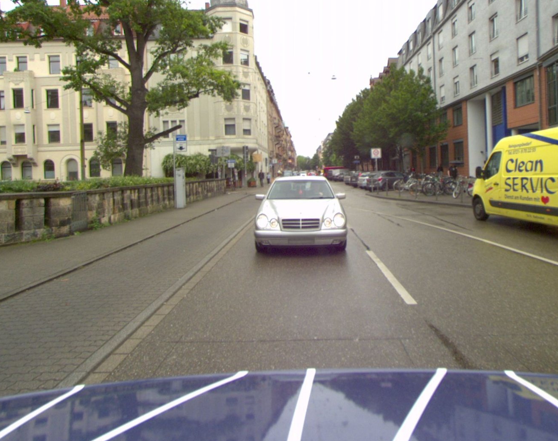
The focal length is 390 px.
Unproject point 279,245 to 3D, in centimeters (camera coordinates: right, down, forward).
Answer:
(6, 41, 687)

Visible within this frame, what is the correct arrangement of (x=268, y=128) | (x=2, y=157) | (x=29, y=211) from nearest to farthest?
(x=29, y=211), (x=2, y=157), (x=268, y=128)

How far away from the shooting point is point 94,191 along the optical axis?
12251 millimetres

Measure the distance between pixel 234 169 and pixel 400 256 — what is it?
34145mm

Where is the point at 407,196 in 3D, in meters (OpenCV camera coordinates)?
(7.29, -1.37, 21.05)

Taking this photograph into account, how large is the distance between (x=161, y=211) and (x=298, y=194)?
7.66 meters

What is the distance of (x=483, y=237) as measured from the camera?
9.11m

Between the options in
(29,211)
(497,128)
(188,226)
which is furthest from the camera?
(497,128)

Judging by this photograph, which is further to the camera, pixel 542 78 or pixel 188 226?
pixel 542 78

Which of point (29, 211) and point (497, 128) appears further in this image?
point (497, 128)

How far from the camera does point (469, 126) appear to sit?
31.5 m

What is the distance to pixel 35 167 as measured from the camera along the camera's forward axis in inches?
1656

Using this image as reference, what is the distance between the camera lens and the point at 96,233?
11072 millimetres

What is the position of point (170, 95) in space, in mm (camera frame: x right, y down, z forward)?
(-6532, -7736, 23711)

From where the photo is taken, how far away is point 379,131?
39.9 metres

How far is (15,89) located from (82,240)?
131ft

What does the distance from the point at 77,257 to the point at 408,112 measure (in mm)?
29012

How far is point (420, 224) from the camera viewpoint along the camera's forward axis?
11441 mm

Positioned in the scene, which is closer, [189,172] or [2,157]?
[189,172]

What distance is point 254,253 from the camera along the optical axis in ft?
24.1

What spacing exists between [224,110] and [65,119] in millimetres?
16604

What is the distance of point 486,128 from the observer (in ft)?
100

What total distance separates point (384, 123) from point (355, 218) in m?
24.9
